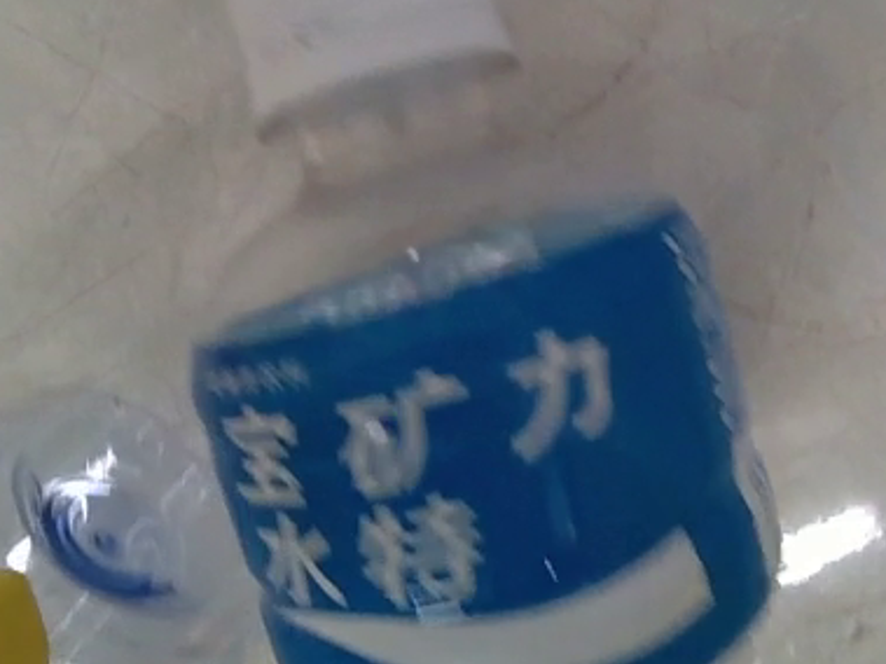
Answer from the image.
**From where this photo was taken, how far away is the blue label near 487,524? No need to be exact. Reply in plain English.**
Its depth is about 9 centimeters.

